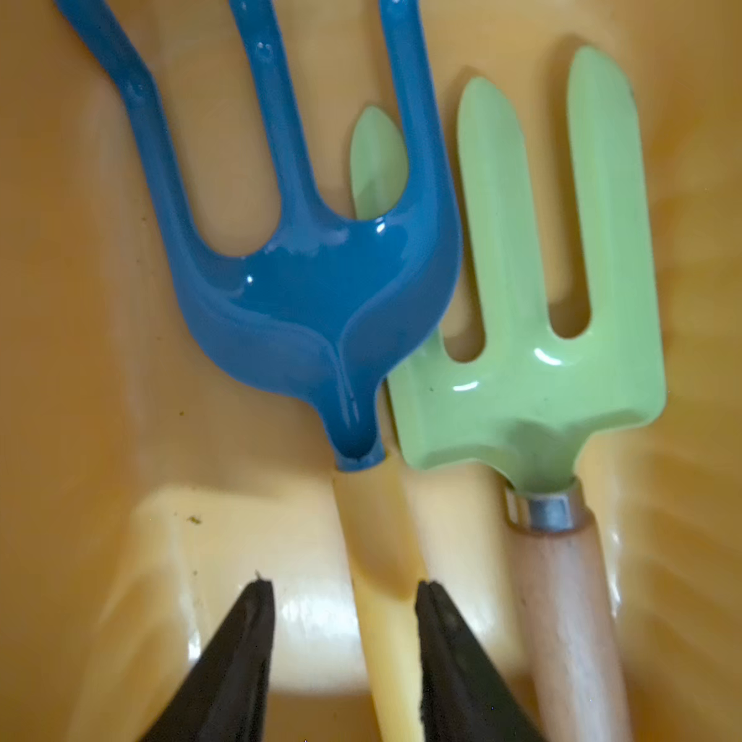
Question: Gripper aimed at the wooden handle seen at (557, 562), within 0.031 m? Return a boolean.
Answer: false

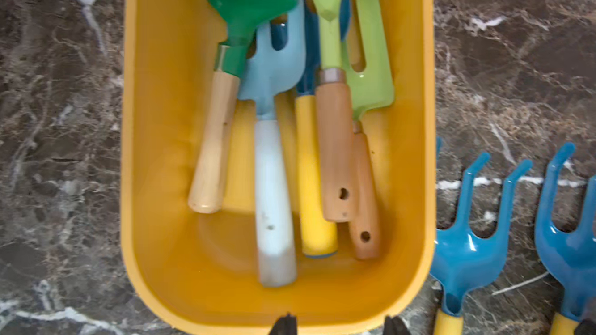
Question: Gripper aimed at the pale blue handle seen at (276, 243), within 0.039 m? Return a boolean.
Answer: false

